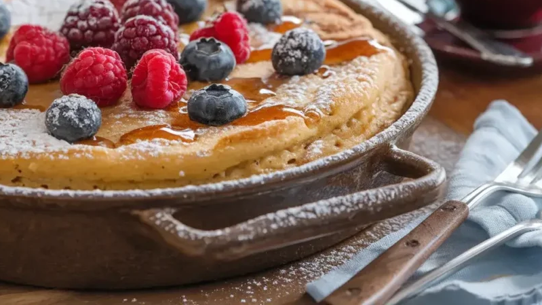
[request] Can you estimate how wide the red raspberry at (95, 76) actually is (cm)? Roughly is fine. Leave out the unit.
[reply] 2
[request] which one closer to camera, the saucer at (532, 43) or the red raspberry at (95, 76)?
[reply] red raspberry
[request] I need the length of the blueberry at (216, 105). Use cm. Roughly is fine. Leave out the unit.
[reply] 2
